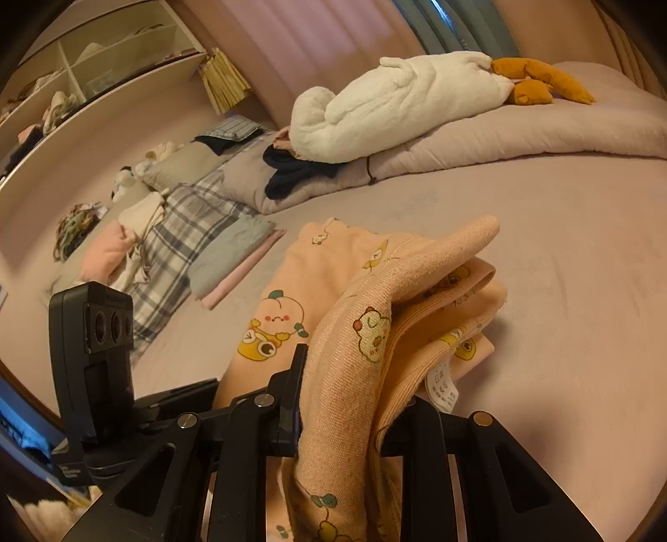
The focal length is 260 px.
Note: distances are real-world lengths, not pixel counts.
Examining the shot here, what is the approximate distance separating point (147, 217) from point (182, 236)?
17.7cm

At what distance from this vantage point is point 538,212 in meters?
0.233

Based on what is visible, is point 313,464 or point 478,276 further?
point 478,276

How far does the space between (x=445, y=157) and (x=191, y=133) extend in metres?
1.439

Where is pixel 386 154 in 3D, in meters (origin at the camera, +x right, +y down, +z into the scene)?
(0.117, -0.287, 0.498)

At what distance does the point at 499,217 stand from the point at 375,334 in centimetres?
29.9

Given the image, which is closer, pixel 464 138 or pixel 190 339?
pixel 464 138

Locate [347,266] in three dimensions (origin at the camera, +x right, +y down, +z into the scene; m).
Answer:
(0.010, -0.014, 0.176)

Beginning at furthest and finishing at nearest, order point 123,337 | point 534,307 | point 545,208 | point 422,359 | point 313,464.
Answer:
point 545,208
point 534,307
point 123,337
point 422,359
point 313,464

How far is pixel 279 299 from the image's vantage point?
0.548ft

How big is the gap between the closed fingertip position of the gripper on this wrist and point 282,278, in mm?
73

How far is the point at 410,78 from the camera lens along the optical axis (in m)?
0.357

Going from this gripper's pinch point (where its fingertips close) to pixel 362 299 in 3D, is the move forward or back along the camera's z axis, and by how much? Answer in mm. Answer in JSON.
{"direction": "back", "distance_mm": 49}

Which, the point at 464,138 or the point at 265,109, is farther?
the point at 265,109

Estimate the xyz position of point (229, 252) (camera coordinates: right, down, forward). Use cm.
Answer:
(-23.8, -7.8, 55.9)

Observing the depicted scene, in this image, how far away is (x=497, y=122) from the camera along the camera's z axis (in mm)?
320

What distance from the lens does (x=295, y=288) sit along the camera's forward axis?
17.1cm

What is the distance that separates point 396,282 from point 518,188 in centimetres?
35.1

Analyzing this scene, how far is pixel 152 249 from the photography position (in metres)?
0.674

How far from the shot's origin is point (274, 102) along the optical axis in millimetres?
1207

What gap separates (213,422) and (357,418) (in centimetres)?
4.9

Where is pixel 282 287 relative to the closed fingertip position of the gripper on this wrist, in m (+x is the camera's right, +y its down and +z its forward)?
(-0.035, -0.036, 0.043)

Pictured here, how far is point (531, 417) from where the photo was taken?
11.8cm

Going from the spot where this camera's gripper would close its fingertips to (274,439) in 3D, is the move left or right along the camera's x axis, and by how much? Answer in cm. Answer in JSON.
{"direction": "left", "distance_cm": 1.9}

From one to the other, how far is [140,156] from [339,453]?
157.4 centimetres

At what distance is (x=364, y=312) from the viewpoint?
7.7cm

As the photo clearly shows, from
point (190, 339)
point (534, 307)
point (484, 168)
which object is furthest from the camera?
point (190, 339)
